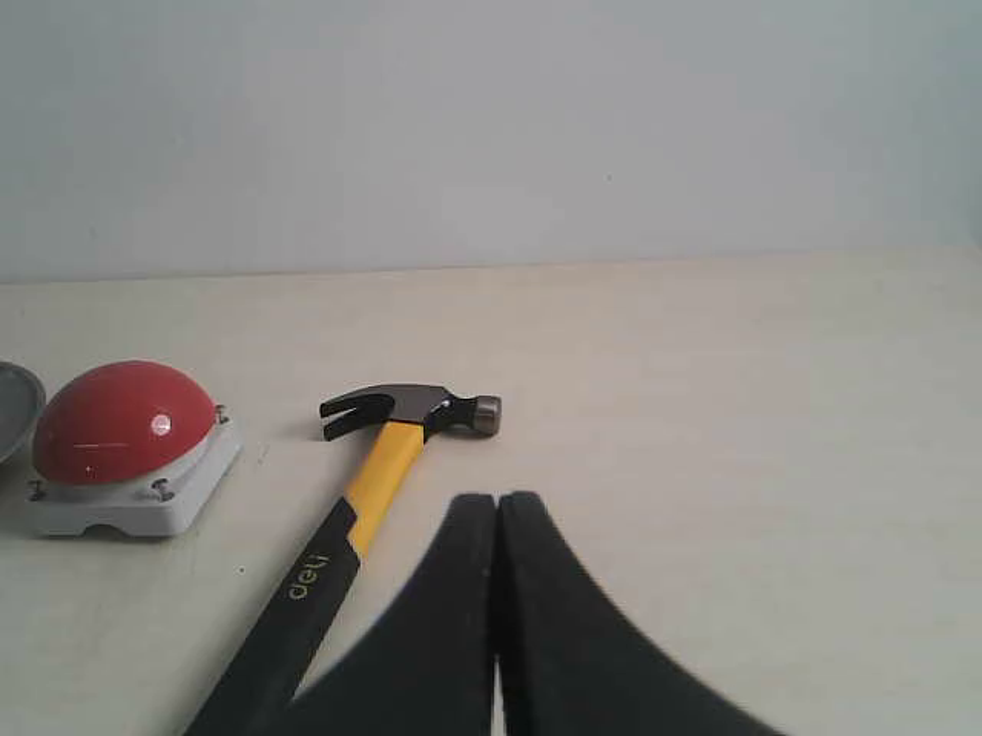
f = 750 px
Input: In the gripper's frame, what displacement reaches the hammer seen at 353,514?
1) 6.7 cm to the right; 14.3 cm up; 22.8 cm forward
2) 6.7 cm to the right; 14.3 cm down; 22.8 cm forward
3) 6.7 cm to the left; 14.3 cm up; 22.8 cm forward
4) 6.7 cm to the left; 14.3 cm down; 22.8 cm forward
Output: 4)
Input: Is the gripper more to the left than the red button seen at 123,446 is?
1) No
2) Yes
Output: 1)
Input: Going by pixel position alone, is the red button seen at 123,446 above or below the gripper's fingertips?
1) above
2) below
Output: 1)
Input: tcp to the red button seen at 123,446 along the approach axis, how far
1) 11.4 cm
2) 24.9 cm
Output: 2)
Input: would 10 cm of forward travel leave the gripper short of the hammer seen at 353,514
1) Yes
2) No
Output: 1)
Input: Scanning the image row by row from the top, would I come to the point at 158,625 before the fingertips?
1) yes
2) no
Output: 2)
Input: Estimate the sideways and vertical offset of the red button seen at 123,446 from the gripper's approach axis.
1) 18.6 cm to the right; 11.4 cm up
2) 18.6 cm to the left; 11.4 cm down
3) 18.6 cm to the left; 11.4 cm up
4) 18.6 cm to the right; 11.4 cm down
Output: 2)
